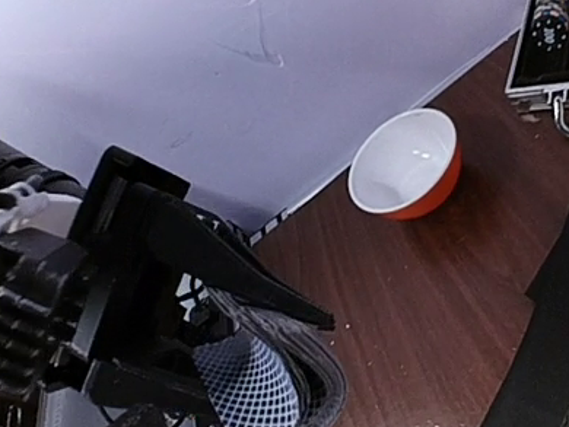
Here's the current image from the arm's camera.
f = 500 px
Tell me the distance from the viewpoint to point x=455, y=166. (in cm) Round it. 41 centimetres
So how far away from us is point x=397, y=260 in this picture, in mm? 459 millimetres
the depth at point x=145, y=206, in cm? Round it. 17 centimetres
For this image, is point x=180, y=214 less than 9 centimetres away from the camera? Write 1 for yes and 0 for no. 0
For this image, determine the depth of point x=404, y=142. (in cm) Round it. 48 centimetres
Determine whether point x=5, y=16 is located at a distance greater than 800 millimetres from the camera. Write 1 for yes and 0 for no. 0
